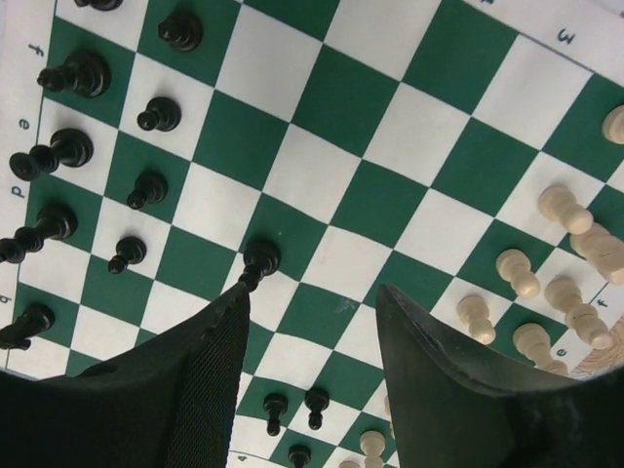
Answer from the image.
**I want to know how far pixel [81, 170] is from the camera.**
Approx. 21 centimetres.

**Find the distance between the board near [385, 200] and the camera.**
Approx. 21 centimetres.

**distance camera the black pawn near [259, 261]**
Approx. 21 centimetres.

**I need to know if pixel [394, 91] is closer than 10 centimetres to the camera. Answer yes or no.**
No.

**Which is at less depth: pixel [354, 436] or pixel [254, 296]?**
Pixel [254, 296].

